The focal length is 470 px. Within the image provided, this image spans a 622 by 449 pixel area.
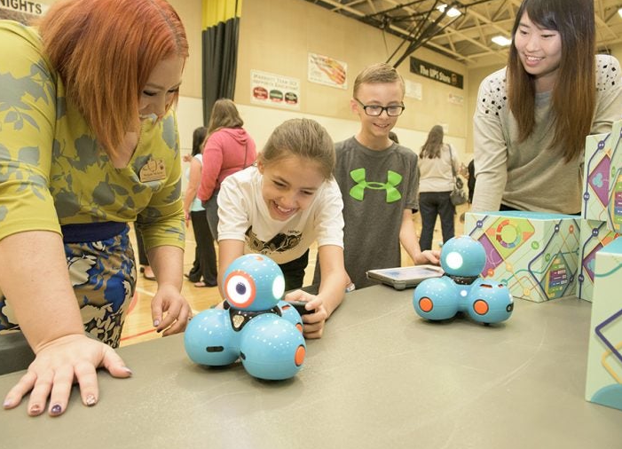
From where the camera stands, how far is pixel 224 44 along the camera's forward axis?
5.50m

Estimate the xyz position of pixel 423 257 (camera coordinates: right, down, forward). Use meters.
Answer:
(0.29, 0.08, 1.20)

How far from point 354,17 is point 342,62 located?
0.82 metres

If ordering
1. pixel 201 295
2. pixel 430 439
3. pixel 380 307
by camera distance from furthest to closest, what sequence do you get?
pixel 201 295, pixel 380 307, pixel 430 439

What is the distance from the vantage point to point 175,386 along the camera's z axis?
54 cm

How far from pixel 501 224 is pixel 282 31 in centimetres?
607

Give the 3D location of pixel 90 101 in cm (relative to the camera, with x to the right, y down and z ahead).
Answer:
(-31, -17, 66)

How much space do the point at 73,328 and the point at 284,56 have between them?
632cm

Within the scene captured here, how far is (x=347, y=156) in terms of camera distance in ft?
4.83

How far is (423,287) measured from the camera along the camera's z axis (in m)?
0.78

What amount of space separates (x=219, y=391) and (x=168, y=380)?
71 millimetres

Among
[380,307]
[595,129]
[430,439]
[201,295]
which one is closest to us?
[430,439]

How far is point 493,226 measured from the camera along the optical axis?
3.20 ft

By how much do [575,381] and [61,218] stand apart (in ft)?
2.49

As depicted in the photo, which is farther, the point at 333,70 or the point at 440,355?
the point at 333,70

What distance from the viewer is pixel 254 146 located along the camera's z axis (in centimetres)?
262

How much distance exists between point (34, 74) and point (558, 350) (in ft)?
2.66

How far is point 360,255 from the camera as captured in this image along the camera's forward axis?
4.91 ft

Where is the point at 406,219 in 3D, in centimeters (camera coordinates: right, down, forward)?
(31, -2, 151)

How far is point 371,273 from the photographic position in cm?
108

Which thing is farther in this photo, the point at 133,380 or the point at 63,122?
the point at 63,122

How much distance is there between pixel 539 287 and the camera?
91 cm

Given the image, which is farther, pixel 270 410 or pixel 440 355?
pixel 440 355
